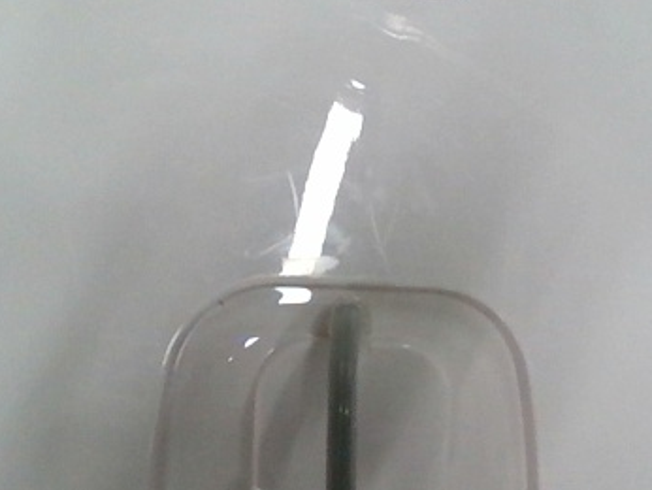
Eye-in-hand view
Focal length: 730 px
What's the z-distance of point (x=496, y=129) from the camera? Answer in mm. 178
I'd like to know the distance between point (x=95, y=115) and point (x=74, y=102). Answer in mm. 5
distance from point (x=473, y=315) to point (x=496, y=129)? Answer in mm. 46
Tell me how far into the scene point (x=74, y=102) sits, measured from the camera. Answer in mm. 166
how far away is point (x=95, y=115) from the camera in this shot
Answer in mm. 168
